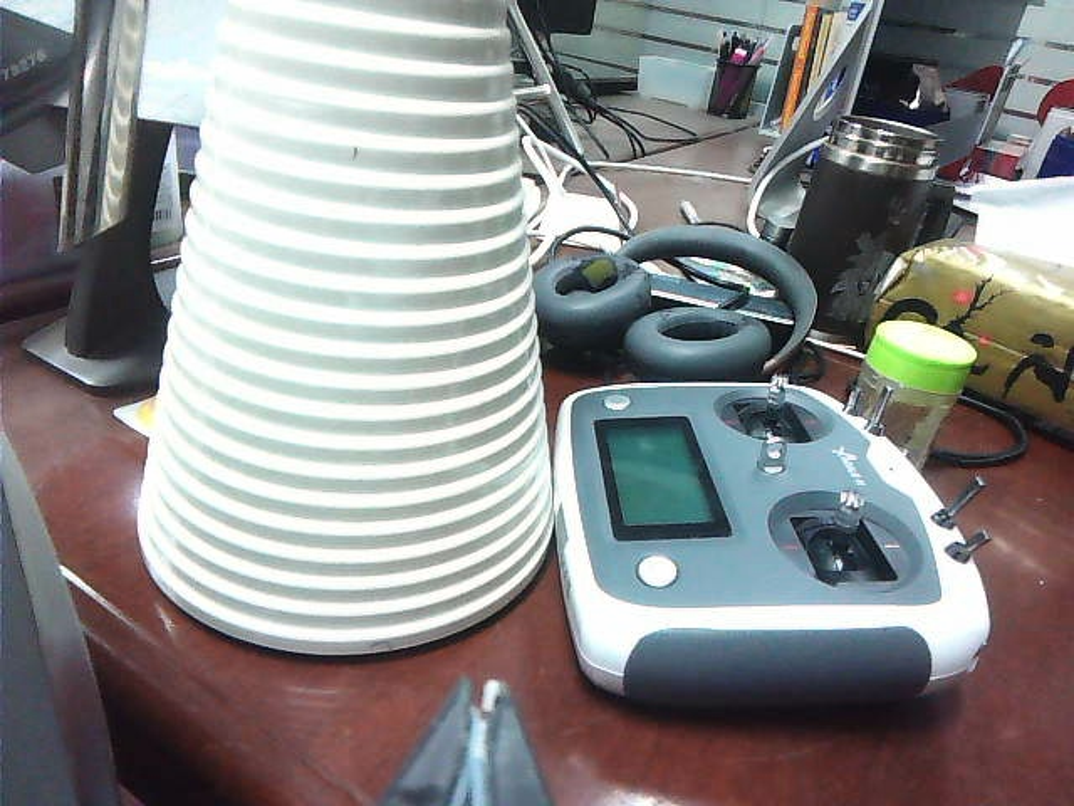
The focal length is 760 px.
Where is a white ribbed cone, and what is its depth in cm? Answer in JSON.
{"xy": [354, 321], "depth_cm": 23.3}
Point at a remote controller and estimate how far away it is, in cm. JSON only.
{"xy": [755, 538], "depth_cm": 28.0}
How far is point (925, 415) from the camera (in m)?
0.40
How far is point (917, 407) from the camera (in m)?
0.40
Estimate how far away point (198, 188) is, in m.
0.24
